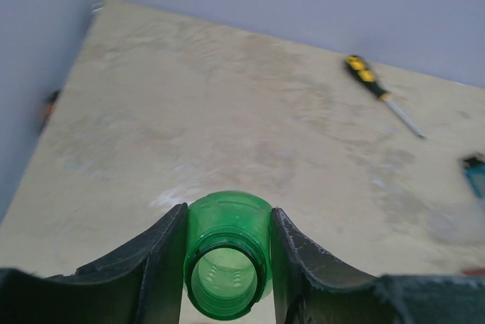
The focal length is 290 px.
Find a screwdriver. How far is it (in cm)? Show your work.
Pixel: (358, 67)
Opposite edges: (347, 57), (422, 133)
Apparent size = √((422 − 347)² + (133 − 57)²) = 107 px
Actual size ≈ 19.3 cm
Depth = focal length × actual size / apparent size = 290 × 19.3 / 107 = 52.3 cm
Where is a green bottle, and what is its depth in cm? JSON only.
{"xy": [226, 260], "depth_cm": 12.4}
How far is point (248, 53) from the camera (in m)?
0.526
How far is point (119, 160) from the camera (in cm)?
43.7
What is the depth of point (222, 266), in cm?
12.5
